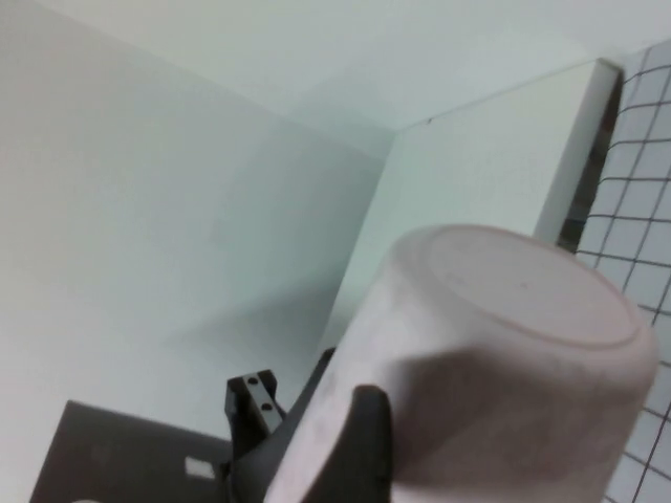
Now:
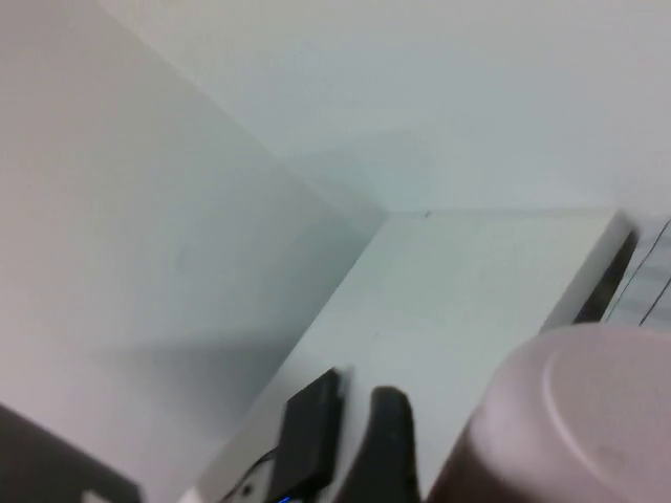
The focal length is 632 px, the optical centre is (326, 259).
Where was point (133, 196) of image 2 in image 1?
[153, 187]
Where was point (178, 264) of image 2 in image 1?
[214, 238]
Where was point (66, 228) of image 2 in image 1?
[104, 234]
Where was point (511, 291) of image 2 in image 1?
[518, 168]
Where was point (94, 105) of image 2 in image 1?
[91, 113]
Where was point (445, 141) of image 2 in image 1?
[412, 42]
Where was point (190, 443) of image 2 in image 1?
hidden
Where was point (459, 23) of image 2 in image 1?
out of view
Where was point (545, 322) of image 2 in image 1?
[554, 186]
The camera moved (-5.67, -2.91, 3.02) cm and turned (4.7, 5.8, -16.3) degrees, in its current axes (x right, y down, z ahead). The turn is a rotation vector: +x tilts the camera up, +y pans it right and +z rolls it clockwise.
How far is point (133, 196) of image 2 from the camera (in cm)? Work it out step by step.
Match in image 1: (153, 187)
Lens distortion: small
Without the rotation = (153, 187) rotated by (-4.7, -5.8, 16.3) degrees = (106, 181)
Disparity in x = 106 - 133 = -27 px
Pixels from centre = 106 - 326 = -220 px
Depth = (focal length × move right - pixels from centre × move ahead) / disparity = (632 × (-5.67) - (-220) × 3.02) / (-27) = (-3583.44 - (-664.4)) / (-27) = -2919.04 / (-27) = 108.1 cm
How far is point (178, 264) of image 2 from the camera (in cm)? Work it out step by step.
Match in image 1: (214, 238)
Lens distortion: small
Without the rotation = (214, 238) rotated by (-4.7, -5.8, 16.3) degrees = (151, 249)
Disparity in x = 151 - 178 = -27 px
Pixels from centre = 151 - 326 = -175 px
Depth = (focal length × move right - pixels from centre × move ahead) / disparity = (632 × (-5.67) - (-175) × 3.02) / (-27) = (-3583.44 - (-528.5)) / (-27) = -3054.94 / (-27) = 113.1 cm
